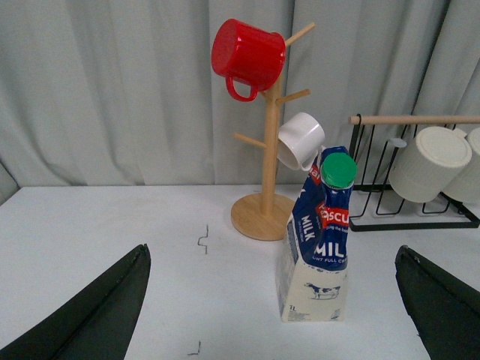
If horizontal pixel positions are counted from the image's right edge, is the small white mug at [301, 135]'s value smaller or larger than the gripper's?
Smaller
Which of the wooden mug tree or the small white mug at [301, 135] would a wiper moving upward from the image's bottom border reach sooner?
The wooden mug tree
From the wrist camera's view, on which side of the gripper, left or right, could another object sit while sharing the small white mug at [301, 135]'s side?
Right
